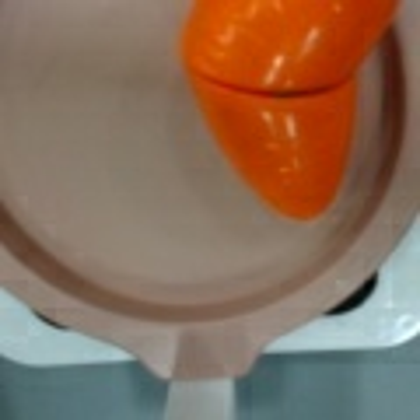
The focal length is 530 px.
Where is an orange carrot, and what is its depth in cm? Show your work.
Location: (281, 113)
Opposite edges: (182, 59), (356, 113)
Apparent size = sqrt((356 - 182)^2 + (113 - 59)^2) = 182 px
Actual size ≈ 3.7 cm
Distance = focal length * actual size / apparent size = 530 * 3.7 / 182 = 10.8 cm
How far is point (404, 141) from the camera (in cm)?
12.7
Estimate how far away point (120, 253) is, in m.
0.15
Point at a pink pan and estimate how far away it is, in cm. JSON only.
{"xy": [106, 176], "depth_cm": 14.5}
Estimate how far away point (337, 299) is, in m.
0.15
